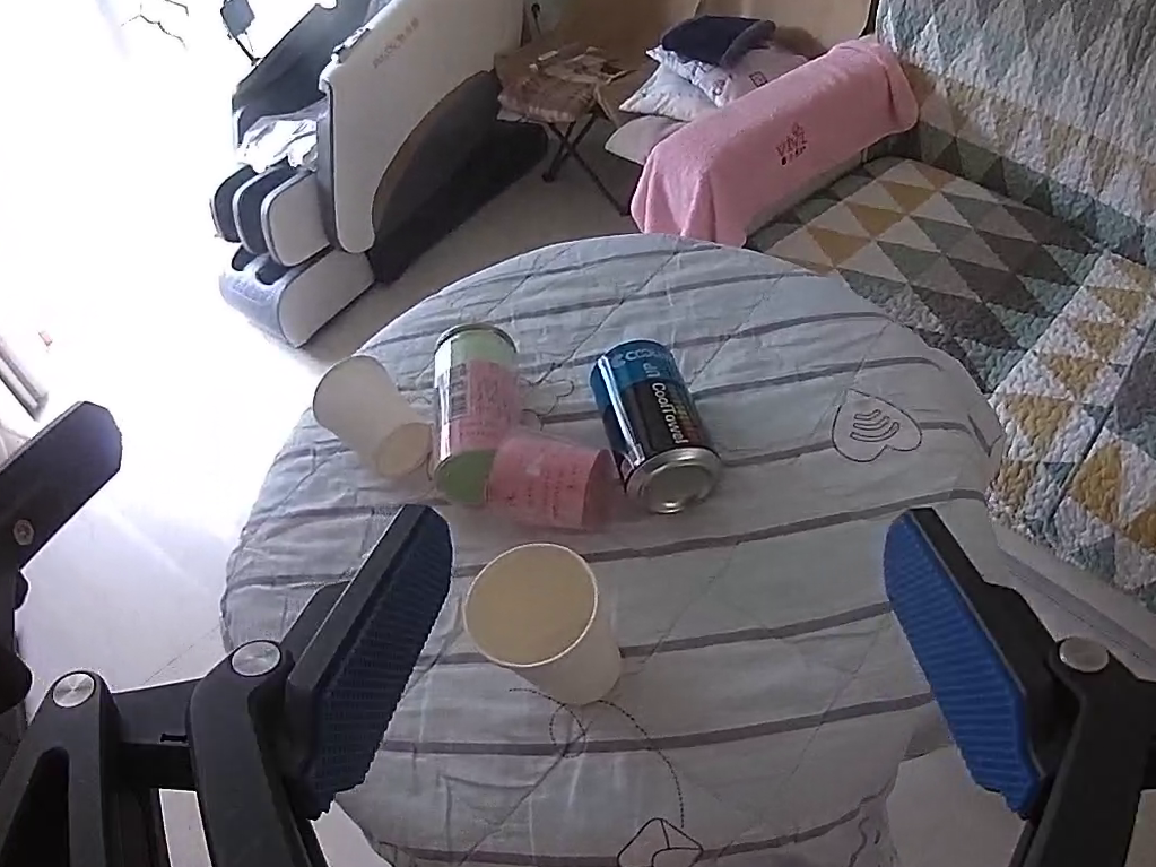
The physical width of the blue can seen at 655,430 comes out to 6.2 centimeters.
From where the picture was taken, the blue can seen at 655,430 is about 42.9 centimeters away.
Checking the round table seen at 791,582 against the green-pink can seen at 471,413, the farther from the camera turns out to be the green-pink can.
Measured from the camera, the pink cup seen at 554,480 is 42.5 centimeters away.
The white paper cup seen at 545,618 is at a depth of 35.0 centimeters.
